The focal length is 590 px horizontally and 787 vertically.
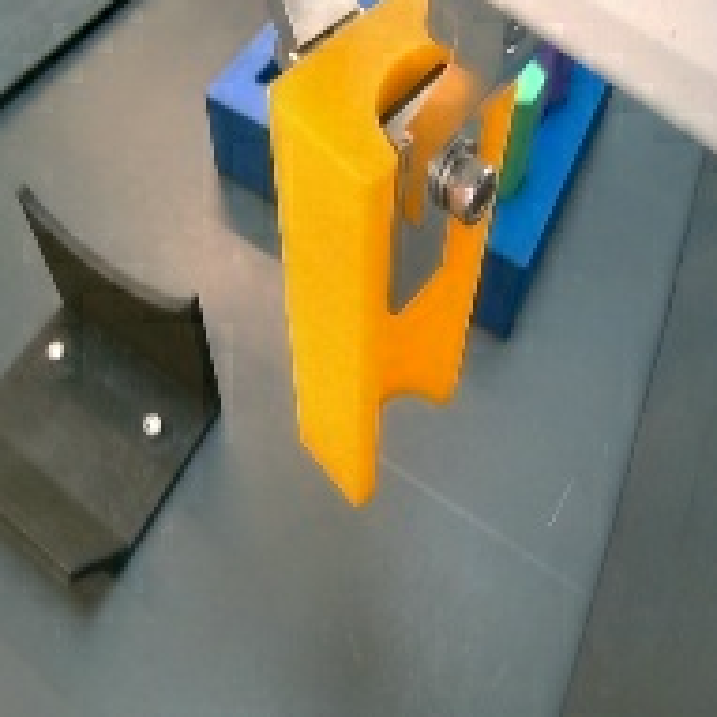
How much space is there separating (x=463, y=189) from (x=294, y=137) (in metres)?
0.035

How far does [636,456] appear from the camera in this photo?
0.317 metres

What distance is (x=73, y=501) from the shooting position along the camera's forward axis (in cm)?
29.8

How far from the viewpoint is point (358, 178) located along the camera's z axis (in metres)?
0.112

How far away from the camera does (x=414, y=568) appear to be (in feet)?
0.974

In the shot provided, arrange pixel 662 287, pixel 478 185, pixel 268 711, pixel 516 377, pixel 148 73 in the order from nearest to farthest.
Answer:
pixel 478 185 < pixel 268 711 < pixel 516 377 < pixel 662 287 < pixel 148 73

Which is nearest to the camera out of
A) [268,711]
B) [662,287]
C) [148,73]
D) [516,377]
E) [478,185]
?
[478,185]

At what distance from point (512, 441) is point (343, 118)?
0.243m

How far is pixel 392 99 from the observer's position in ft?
0.411

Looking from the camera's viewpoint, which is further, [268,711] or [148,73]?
[148,73]

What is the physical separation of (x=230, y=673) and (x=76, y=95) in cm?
37.5

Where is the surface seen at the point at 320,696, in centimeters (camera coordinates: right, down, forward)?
(-1.7, 11.6, 26.8)

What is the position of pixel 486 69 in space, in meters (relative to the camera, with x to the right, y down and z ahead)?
(0.023, -0.039, 0.106)

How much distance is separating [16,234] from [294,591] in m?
0.274

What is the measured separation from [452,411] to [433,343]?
0.167 meters

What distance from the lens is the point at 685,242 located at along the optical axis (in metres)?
0.406

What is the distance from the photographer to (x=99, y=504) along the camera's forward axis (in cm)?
30.0

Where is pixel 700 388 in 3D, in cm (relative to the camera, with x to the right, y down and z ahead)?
(18.1, 1.2, 31.3)

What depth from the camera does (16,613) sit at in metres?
0.280

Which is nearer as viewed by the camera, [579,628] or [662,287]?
[579,628]

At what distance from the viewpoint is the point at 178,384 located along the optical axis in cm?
33.2

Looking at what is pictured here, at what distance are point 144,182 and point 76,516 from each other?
20.4 centimetres
